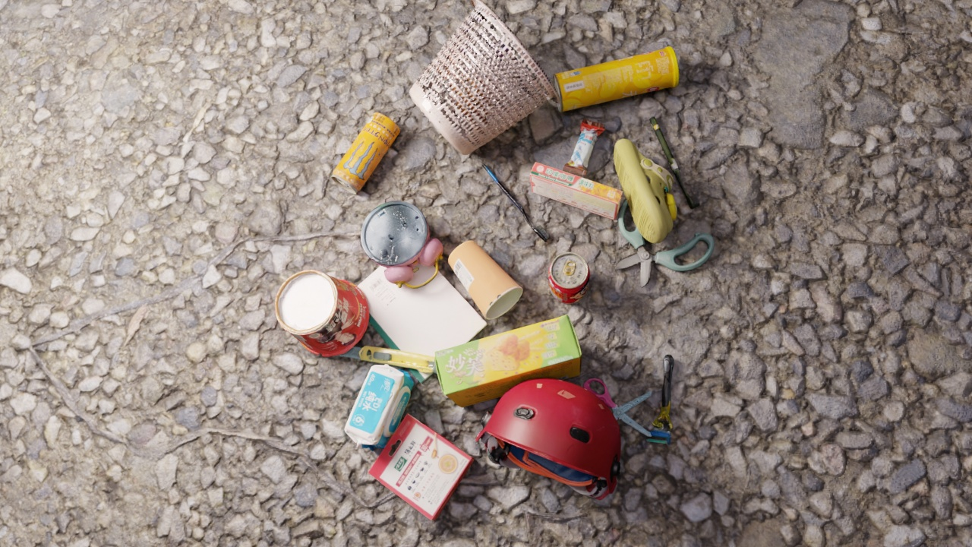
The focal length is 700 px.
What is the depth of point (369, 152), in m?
1.233
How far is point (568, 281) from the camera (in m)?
1.103
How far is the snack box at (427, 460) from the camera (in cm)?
110.5
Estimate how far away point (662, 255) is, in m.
1.169
